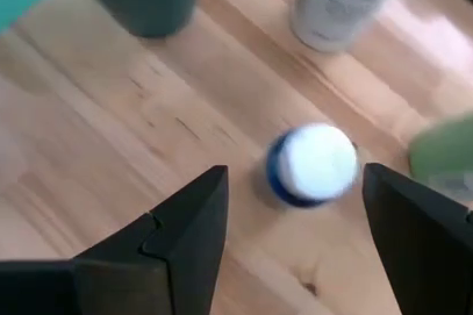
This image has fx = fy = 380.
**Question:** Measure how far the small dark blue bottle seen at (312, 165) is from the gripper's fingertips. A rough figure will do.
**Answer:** roughly 3 centimetres

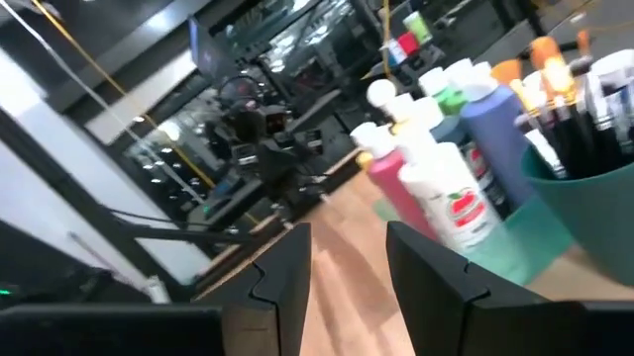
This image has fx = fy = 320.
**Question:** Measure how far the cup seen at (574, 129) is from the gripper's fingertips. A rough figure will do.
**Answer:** roughly 22 centimetres

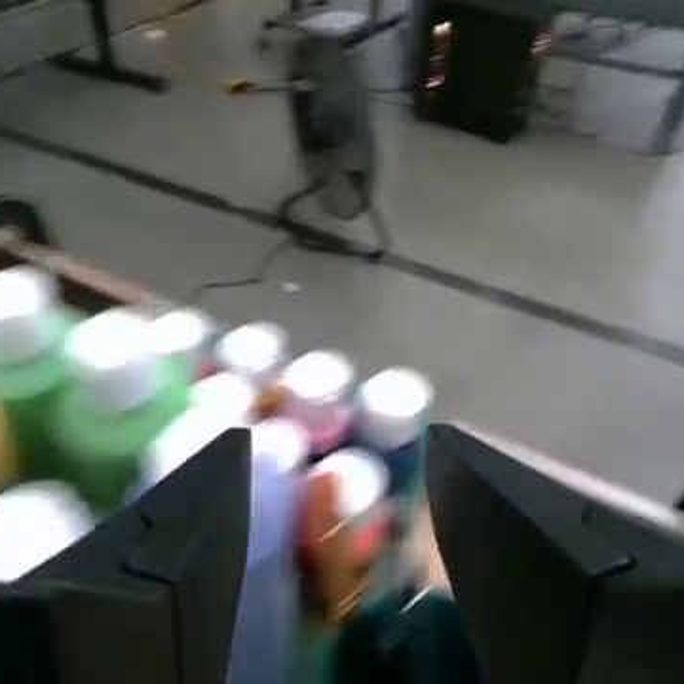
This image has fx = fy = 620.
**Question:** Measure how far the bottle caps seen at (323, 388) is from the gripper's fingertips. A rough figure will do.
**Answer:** roughly 16 centimetres

